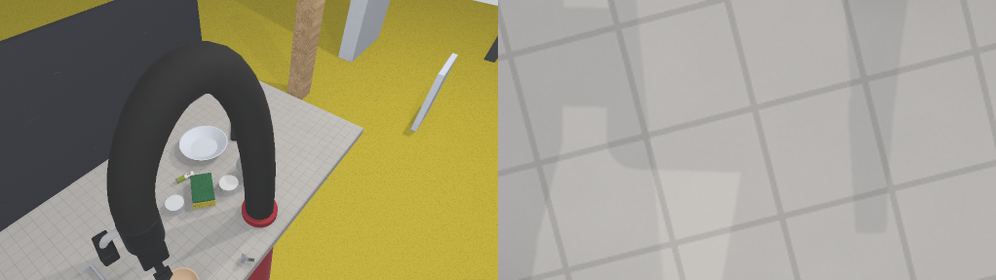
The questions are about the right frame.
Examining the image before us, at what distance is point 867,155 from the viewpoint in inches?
6.55

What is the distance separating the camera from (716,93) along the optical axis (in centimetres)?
16.4

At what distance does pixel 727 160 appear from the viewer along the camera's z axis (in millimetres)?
164

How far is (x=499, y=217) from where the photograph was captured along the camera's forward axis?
161mm

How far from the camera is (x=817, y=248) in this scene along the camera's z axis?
165 millimetres

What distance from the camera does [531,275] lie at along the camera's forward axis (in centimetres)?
16.2

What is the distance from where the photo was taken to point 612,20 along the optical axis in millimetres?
163
